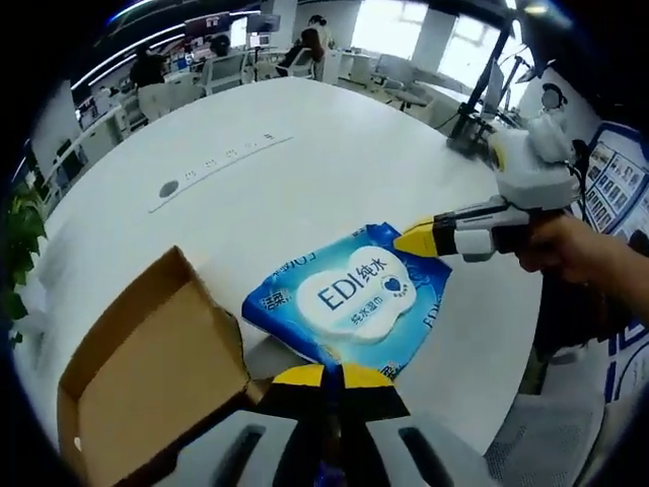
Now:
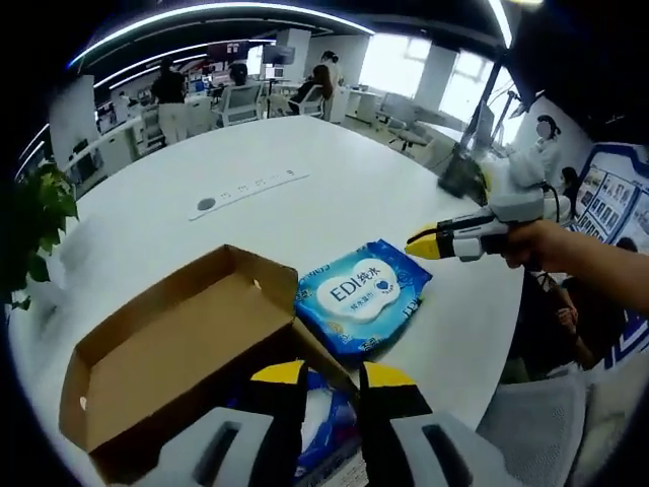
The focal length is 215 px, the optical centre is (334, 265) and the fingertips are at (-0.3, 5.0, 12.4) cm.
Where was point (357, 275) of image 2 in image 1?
[356, 269]
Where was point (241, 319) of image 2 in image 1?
[200, 361]
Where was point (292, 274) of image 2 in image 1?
[230, 320]
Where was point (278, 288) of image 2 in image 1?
[227, 332]
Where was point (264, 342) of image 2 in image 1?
[221, 409]
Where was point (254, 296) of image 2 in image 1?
[206, 327]
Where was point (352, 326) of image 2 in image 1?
[353, 348]
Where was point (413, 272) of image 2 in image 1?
[424, 267]
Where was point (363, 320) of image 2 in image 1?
[370, 338]
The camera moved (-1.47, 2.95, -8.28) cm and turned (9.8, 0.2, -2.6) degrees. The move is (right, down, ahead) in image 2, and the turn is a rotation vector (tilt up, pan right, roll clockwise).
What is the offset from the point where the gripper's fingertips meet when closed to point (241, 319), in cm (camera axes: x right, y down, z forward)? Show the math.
Same point in image 1: (200, 361)
Lens distortion: too large to triangulate
Depth by eye ≈ 17.4 cm
Right of the camera ≈ -8.3 cm
Down from the camera ≈ 4.8 cm
From the fingertips = (right, down, depth) - fingertips = (-8.3, 4.8, 17.4) - (-0.3, 5.0, 12.4) = (-8.0, -0.2, 5.0) cm
Would the fingertips close on that exact spot? no
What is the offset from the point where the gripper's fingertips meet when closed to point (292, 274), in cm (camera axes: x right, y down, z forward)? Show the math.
Same point in image 1: (230, 320)
Lens distortion: significant, but it mostly cancels in the depth
Corrected for the turn = (230, 320) rotated by (-9.8, -0.2, 2.6) degrees = (219, 356)
Parallax in y = 356 - 274 = 82 px
Pixels from centre = 356 - 265 = 91 px
Depth = (focal length * move down - pixels from centre * move ahead) / parallax = (215 * 2.95 - 91 * (-8.28)) / 82 = (634.25 - (-753.48)) / 82 = 1387.73 / 82 = 16.9 cm
Right of the camera = (x - centre x) * depth / focal length = (292 - 334) * 16.9 / 215 = -3.3 cm
Down from the camera = (y - centre y) * depth / focal length = (274 - 265) * 16.9 / 215 = 0.7 cm
From the fingertips = (right, down, depth) - fingertips = (-3.3, 0.7, 16.9) - (-0.3, 5.0, 12.4) = (-3.0, -4.3, 4.5) cm
Would the fingertips close on that exact spot? no
